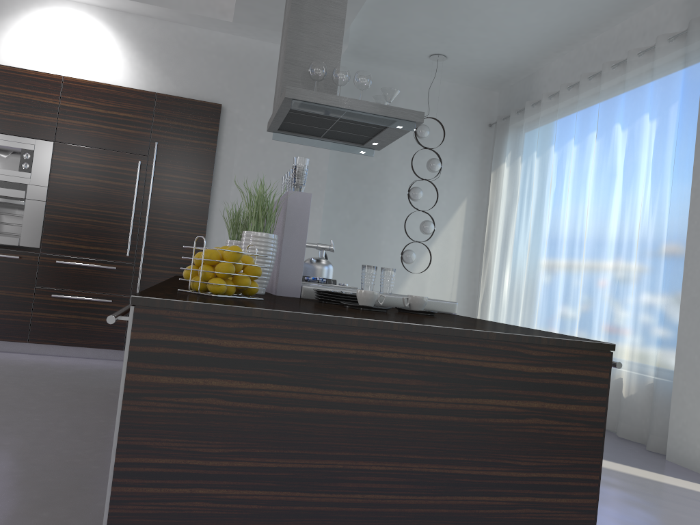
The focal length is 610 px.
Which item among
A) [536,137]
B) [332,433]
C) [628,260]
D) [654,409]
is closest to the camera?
[332,433]

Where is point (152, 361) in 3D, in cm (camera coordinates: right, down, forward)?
(-45, 23, 138)

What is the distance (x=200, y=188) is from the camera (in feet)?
18.7

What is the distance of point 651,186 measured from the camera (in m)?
4.60

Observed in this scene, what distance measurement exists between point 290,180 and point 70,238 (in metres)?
3.52

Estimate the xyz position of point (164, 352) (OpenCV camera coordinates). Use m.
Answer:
(-0.42, 0.21, 1.39)

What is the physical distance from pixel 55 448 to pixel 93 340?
2737 mm

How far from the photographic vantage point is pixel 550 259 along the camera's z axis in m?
5.82

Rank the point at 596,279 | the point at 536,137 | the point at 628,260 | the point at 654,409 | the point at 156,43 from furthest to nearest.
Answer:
1. the point at 536,137
2. the point at 156,43
3. the point at 596,279
4. the point at 628,260
5. the point at 654,409

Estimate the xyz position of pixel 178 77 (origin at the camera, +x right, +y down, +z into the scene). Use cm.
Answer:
(-162, -175, 573)

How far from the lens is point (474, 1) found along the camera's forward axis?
5.26 metres

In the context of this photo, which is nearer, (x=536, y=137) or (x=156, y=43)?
(x=156, y=43)

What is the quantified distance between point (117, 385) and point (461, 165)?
186 inches

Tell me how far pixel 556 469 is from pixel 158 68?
5250 mm

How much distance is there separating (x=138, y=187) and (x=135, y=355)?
14.9ft

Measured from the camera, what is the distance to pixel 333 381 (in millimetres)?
1484

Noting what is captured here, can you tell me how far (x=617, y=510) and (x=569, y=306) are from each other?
277 cm

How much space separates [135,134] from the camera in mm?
5569

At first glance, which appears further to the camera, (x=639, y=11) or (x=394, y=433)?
(x=639, y=11)

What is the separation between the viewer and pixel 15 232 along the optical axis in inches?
209

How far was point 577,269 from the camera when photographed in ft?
17.9

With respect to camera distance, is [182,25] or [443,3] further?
[182,25]

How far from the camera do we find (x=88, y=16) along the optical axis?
553cm
